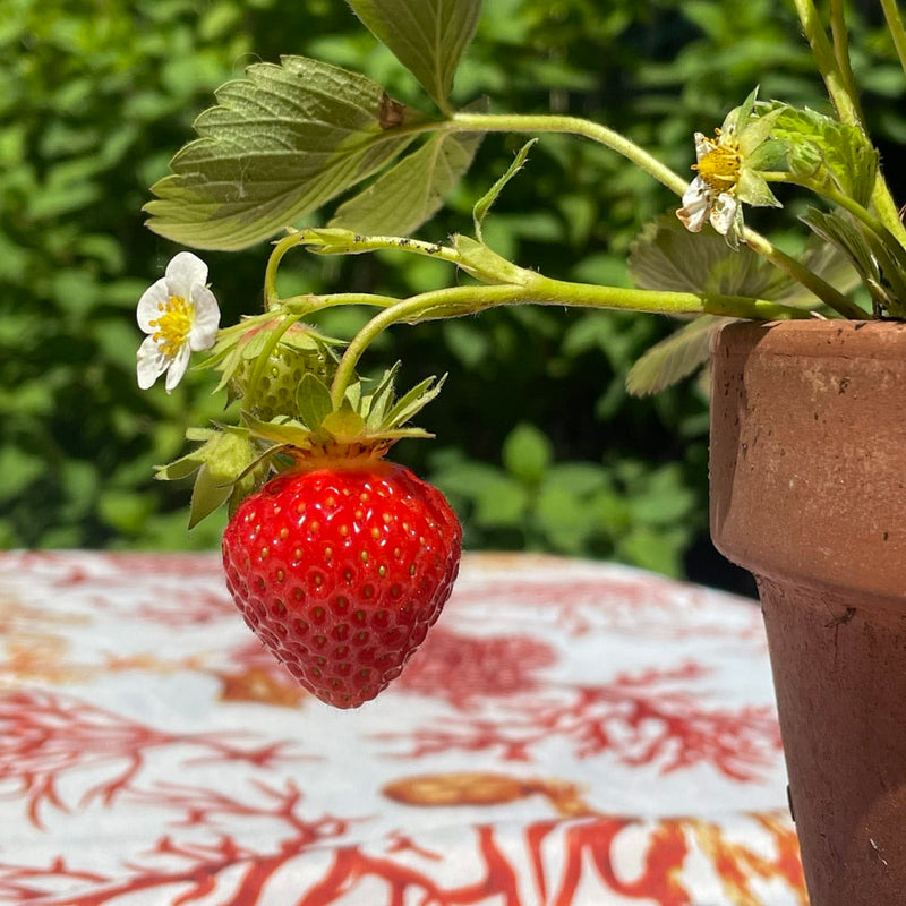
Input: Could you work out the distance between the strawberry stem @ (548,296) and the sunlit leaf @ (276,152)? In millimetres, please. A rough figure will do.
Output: 47 mm
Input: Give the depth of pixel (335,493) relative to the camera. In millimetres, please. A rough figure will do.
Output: 229 mm
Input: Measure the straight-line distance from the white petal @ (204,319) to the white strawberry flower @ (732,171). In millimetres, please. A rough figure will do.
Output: 74 mm
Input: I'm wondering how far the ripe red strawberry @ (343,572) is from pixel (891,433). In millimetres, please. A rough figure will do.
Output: 76 mm
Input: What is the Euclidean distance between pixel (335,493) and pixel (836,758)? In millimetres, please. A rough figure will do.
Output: 81 mm
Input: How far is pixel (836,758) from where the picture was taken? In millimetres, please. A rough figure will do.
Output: 235 mm
